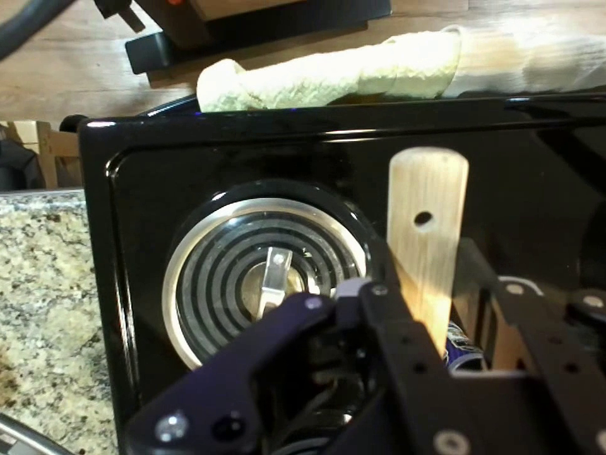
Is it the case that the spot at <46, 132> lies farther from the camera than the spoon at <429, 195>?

yes

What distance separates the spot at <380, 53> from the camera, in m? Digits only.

0.440

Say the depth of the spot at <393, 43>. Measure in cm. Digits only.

44.4

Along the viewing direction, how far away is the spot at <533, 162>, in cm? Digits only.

40.0

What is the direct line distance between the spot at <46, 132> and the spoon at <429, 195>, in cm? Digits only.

84.3

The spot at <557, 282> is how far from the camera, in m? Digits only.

0.418

